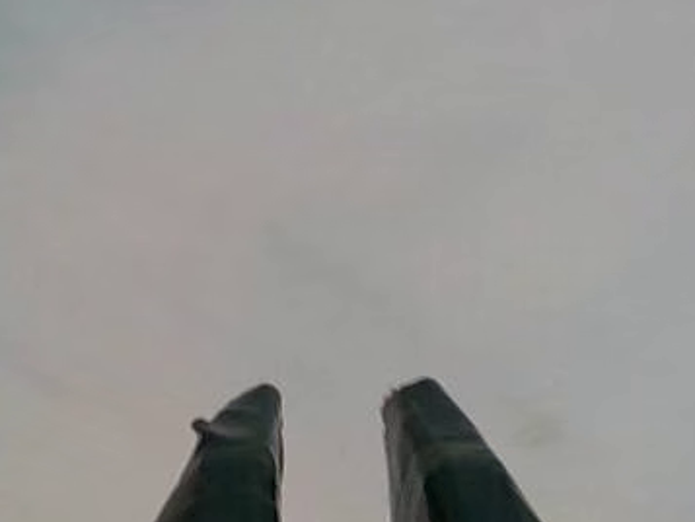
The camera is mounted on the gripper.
**Question:** Say whether the spot at 481,472 is located less than 100 millimetres from the camera that shot this.
a. No
b. Yes
**Answer:** b

**Question:** Report the depth value at the spot at 462,519.
a. 36 millimetres
b. 72 millimetres
**Answer:** b

**Question:** Figure out whether the spot at 285,0 or the spot at 219,246 is nearer the camera.
a. the spot at 285,0
b. the spot at 219,246
**Answer:** b

**Question:** How far back from the lens is the spot at 633,378?
a. 456 millimetres
b. 826 millimetres
c. 252 millimetres
d. 139 millimetres
**Answer:** a

**Question:** Please report the distance between the lens and the spot at 73,300.
a. 774 millimetres
b. 478 millimetres
**Answer:** b

**Question:** what is distance of the spot at 164,322 to the camera
a. 1989 millimetres
b. 468 millimetres
c. 965 millimetres
**Answer:** b

